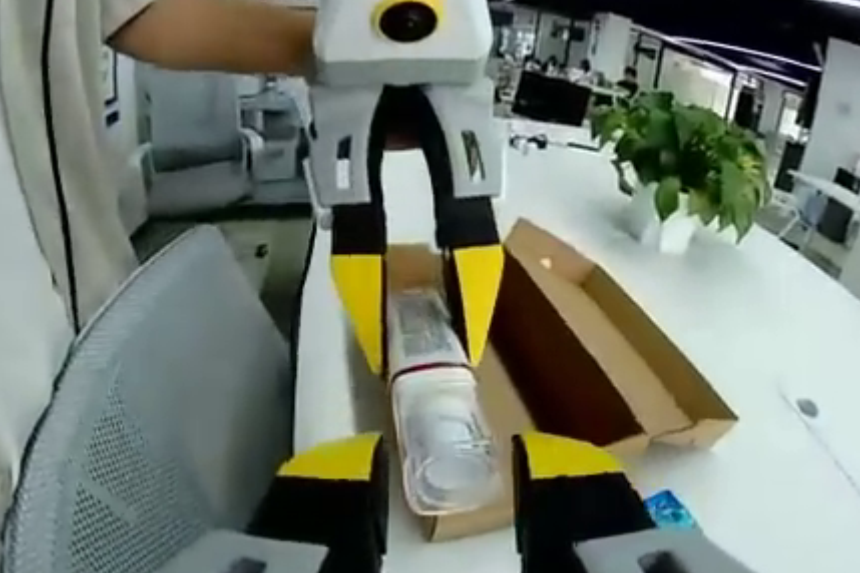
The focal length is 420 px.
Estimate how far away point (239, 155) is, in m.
1.820
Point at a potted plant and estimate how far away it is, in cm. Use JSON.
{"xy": [694, 163], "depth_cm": 62.4}
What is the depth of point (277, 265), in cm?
190.3
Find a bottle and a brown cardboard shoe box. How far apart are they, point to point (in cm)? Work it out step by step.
Bottle: at (450, 449), depth ≈ 10.5 cm
Brown cardboard shoe box: at (578, 363), depth ≈ 34.1 cm
Difference across the image ≈ 11.8 cm
Depth difference = 34.1 - 10.5 = 23.6 cm
Total distance = √(difference across the image² + depth difference²) = √(11.8² + 23.6²) = 26.4 cm
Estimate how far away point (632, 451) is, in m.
0.252
